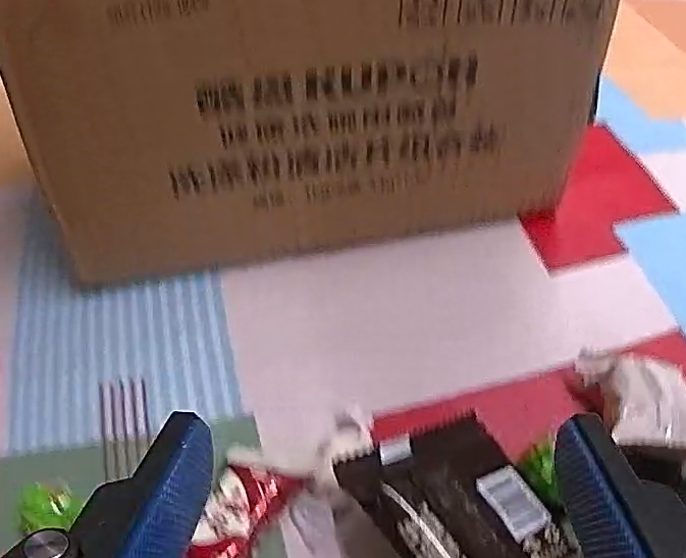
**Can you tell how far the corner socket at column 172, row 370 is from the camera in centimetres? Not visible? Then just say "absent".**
absent

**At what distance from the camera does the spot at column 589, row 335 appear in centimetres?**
~25.2 centimetres.

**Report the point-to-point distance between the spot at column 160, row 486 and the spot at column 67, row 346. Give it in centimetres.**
~17.8 centimetres.

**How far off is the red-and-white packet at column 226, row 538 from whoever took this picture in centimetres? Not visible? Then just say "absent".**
~18.2 centimetres.

